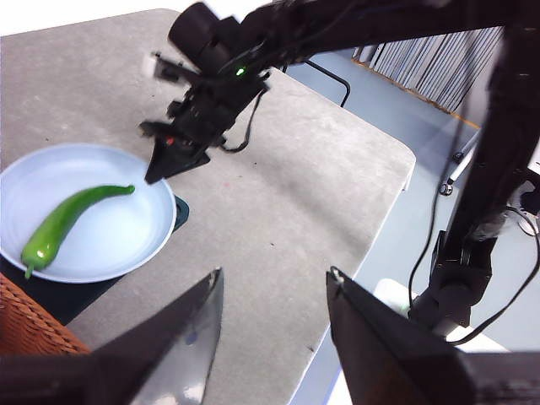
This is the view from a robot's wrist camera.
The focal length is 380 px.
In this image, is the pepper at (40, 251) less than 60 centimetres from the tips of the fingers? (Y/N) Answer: Y
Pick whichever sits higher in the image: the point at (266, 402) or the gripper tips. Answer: The gripper tips are higher in the image.
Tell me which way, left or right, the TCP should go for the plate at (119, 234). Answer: Confirmed: left.
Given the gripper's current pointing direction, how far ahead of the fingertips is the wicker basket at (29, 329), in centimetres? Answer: Roughly 17.2 centimetres.
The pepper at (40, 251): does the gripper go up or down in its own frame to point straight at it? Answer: Shift down.
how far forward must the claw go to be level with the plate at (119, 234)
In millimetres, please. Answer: 341 millimetres more.
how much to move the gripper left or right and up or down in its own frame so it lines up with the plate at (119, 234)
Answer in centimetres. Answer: It's 20.5 centimetres left and 14.2 centimetres down.
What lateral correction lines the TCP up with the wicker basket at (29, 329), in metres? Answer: 0.225 metres left, roughly.
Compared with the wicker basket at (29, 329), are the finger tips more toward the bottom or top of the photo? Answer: The finger tips are closer to the top edge than the wicker basket at (29, 329).
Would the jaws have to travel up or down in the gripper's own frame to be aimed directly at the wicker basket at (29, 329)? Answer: Move down.
